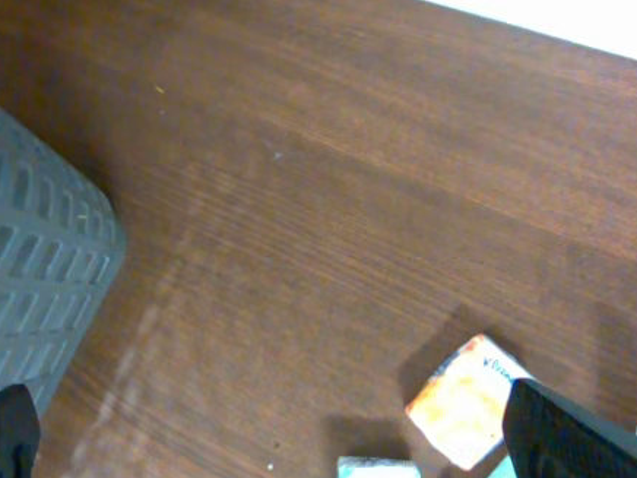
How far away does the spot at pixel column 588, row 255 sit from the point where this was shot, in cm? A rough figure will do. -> 36 cm.
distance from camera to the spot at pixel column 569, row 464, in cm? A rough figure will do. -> 8 cm.
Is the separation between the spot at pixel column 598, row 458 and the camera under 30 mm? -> No.
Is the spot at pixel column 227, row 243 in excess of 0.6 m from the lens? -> No.
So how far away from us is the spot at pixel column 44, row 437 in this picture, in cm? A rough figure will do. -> 36 cm.
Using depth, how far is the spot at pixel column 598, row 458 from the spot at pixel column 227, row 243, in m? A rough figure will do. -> 0.33 m.
